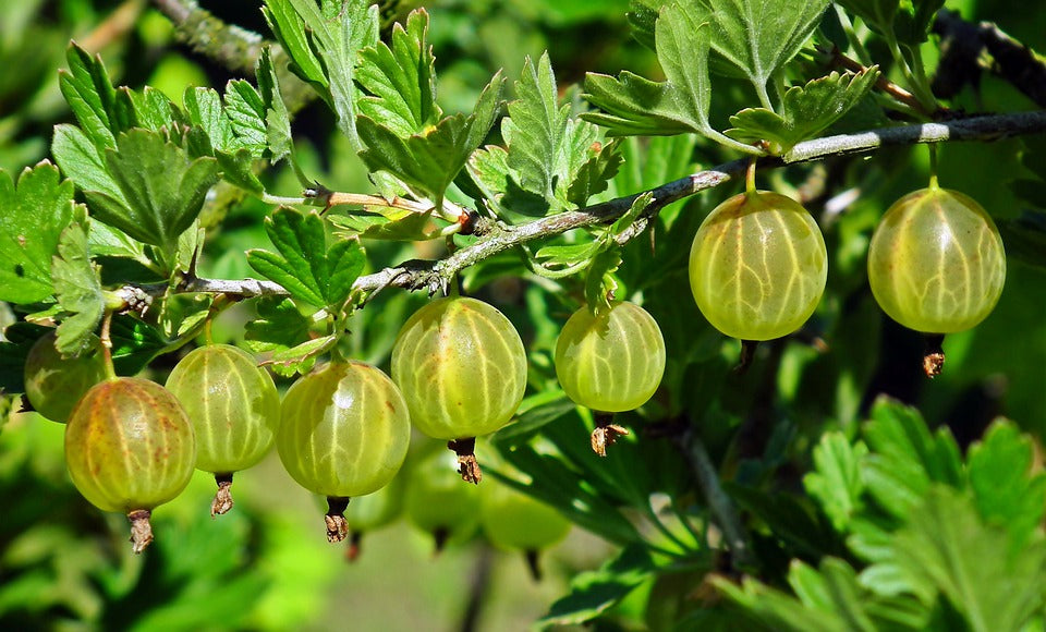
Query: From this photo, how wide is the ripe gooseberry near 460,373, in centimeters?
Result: The width across the ripe gooseberry near 460,373 works out to 1.8 cm.
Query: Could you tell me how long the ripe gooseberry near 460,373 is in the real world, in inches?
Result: The span of the ripe gooseberry near 460,373 along its longest direction is 1.0 in.
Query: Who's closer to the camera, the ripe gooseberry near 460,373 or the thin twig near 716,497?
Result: Of the ripe gooseberry near 460,373 and the thin twig near 716,497, the shallower in depth is the ripe gooseberry.
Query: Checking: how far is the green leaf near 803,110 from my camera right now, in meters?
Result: From where the picture was taken, the green leaf near 803,110 is about 0.205 m away.
